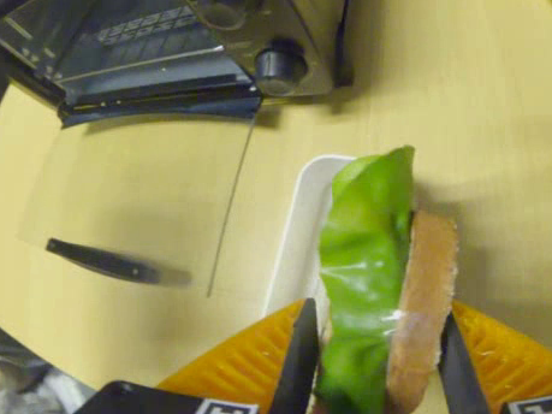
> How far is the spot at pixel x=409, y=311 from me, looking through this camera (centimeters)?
about 11.2 cm
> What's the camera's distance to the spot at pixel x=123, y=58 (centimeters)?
about 35.1 cm
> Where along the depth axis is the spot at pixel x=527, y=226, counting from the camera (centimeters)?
about 21.8 cm
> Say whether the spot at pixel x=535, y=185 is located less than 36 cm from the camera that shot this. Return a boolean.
true
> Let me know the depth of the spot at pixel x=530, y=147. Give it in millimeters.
about 226 mm
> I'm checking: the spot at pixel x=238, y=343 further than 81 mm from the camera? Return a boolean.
true
